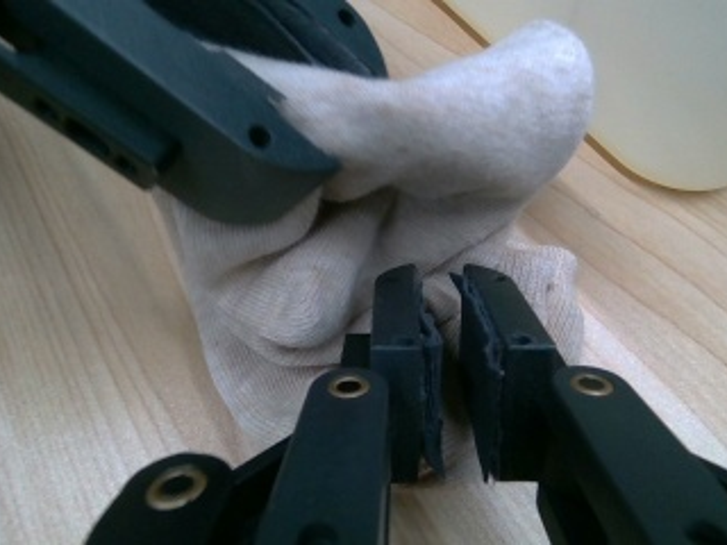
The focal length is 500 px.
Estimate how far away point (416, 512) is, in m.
0.098
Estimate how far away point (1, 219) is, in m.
0.127
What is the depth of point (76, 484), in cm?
9.7
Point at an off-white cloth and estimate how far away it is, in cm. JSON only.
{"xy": [453, 139], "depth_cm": 7.6}
